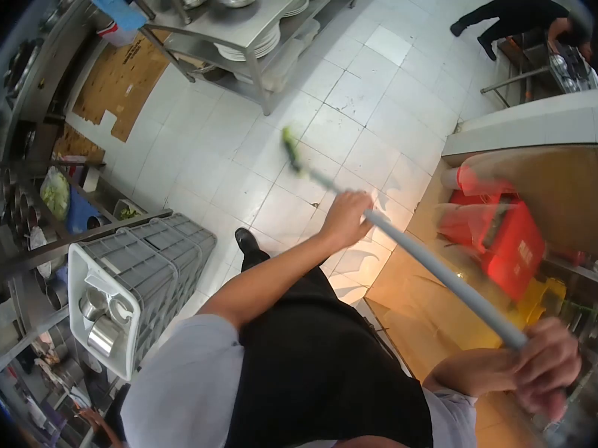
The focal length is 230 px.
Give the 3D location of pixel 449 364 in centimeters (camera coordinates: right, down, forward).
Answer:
(28.5, 26.9, 30.6)

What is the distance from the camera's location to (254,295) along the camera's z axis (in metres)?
0.402

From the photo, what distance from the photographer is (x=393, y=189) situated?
1428mm

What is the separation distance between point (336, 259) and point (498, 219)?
109.6cm

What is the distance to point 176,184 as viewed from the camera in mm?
1386

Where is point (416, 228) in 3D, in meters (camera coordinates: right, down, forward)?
(0.811, 0.032, 1.444)

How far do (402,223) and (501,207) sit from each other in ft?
2.311

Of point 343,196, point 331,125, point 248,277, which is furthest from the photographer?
point 331,125

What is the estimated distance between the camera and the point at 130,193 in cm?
136.7

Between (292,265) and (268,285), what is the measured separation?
0.059m

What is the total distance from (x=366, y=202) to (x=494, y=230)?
112.7 cm

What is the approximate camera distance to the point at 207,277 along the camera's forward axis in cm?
143.5

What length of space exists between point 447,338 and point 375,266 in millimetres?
863

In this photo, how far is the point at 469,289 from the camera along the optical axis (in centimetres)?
20.9

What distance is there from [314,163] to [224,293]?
3.635 feet

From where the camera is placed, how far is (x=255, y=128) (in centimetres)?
132.2

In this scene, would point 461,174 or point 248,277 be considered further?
point 461,174

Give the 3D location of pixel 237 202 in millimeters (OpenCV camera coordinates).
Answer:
(-382, -134, 1405)

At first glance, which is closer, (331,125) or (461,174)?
(461,174)

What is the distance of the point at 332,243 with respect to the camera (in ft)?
1.483

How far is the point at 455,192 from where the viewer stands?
1.405 metres

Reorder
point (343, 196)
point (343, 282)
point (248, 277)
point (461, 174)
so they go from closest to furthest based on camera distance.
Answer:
1. point (248, 277)
2. point (343, 196)
3. point (461, 174)
4. point (343, 282)

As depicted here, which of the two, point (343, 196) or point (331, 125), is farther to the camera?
point (331, 125)
